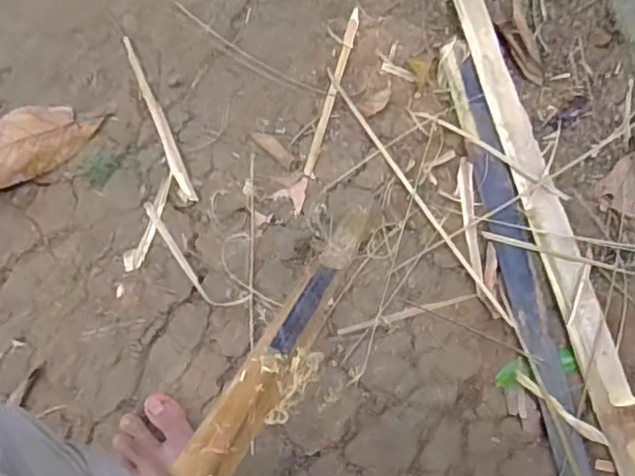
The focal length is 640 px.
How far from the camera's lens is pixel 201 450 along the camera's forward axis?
0.28 m

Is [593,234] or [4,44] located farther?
[4,44]

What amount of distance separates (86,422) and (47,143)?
0.997ft

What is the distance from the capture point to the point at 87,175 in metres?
0.73

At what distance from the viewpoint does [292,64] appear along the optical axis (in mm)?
737

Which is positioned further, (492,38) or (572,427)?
(492,38)

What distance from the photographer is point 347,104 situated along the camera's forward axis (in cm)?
72.6

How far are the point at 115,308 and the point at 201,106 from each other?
24.1 cm

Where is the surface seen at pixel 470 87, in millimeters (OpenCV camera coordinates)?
(171, -165, 706)

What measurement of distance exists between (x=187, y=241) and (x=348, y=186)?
18.6cm

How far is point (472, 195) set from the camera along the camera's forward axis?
0.69 m

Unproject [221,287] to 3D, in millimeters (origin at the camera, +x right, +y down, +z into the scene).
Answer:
(-102, 55, 693)

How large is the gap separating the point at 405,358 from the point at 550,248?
19.9 cm

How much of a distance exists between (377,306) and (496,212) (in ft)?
0.54

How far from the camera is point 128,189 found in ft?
2.37

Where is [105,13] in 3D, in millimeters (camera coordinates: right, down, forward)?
(-236, -251, 761)

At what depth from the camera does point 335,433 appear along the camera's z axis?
659 mm

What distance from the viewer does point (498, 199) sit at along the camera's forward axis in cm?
68.5

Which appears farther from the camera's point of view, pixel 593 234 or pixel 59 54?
pixel 59 54

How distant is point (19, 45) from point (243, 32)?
0.817 feet

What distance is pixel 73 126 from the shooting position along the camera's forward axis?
73.3 centimetres
